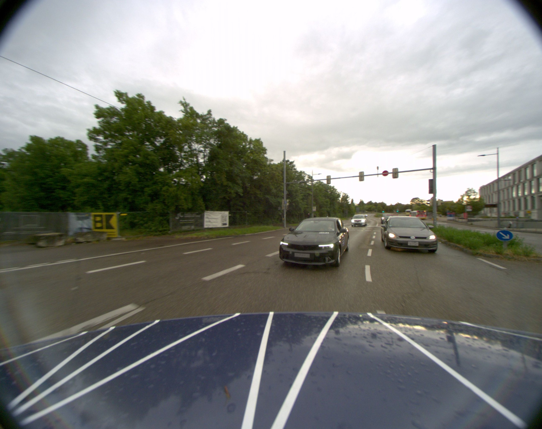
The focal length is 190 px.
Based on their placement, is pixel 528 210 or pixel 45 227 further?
pixel 528 210

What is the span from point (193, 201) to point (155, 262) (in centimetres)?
1045

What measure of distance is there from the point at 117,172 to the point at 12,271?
10.9 metres

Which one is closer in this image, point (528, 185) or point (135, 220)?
point (135, 220)

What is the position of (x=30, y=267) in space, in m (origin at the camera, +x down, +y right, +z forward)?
(1.83, -8.79, 6.93)

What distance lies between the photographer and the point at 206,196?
18496 mm

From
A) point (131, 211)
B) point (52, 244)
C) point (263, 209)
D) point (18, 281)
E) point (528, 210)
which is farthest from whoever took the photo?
point (528, 210)

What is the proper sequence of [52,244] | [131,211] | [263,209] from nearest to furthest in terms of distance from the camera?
[52,244], [131,211], [263,209]

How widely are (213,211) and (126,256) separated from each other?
11.7m

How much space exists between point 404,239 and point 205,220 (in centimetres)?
1658

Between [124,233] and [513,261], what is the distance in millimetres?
21015

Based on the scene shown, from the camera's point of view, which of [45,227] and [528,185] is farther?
[528,185]

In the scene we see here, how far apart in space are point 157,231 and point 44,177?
69.4 feet

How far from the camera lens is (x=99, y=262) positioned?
7443 mm

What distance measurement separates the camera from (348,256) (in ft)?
26.7

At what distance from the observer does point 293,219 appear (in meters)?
37.9

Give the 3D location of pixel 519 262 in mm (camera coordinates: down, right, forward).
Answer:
(1530, 8232, 6324)

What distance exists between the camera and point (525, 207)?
170 ft

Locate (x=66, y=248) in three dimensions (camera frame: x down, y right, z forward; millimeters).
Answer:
(1812, -11911, 11007)

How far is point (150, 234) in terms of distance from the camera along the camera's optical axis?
15033mm

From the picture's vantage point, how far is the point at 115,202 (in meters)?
15.8

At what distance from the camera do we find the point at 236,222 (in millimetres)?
24826

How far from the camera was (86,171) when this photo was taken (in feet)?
49.3
